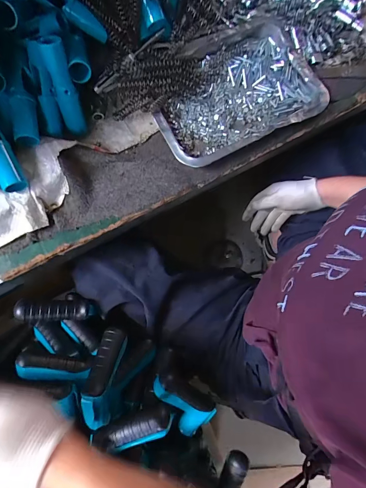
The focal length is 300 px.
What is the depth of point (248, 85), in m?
0.438
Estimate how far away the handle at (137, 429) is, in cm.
39.2
